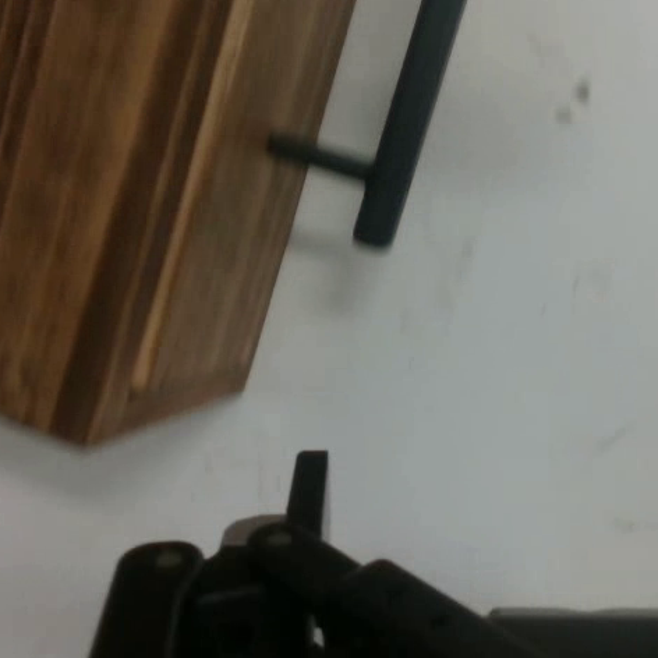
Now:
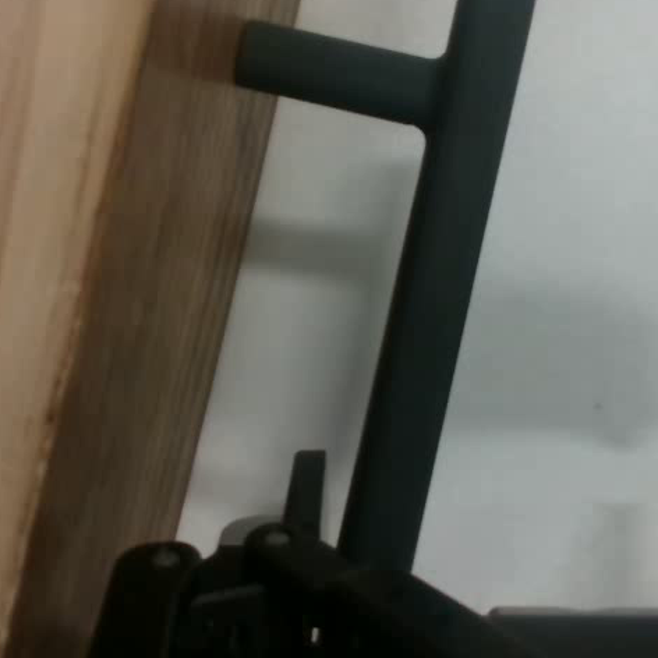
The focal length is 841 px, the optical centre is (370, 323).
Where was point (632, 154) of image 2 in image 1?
out of view
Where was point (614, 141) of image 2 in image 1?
out of view
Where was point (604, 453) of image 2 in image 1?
out of view
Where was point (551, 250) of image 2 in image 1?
out of view
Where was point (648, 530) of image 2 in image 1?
out of view
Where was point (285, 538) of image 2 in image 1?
on the gripper
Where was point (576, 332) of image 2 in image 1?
out of view
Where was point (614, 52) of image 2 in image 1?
out of view
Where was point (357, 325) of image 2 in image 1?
out of view
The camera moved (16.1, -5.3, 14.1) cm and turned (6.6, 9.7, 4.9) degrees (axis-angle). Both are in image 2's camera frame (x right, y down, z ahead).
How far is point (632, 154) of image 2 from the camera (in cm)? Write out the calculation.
Match in image 1: out of view, so can't triangulate
Estimated depth ≈ 24.6 cm
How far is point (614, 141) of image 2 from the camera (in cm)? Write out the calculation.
Match in image 1: out of view, so can't triangulate
Estimated depth ≈ 24.7 cm
